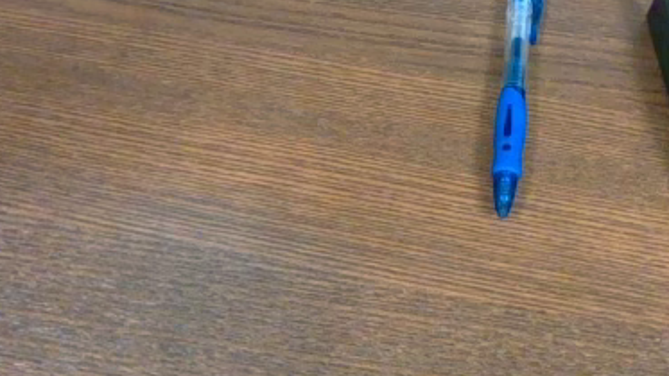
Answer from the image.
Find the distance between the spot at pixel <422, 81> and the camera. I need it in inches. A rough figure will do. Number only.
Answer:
10
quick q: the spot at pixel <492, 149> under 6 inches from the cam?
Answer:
No
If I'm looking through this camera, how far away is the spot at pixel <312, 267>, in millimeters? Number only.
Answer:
204
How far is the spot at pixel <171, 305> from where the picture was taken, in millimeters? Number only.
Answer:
200
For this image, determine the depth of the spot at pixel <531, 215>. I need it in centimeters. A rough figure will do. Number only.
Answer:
21
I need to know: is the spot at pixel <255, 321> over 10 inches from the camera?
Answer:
No
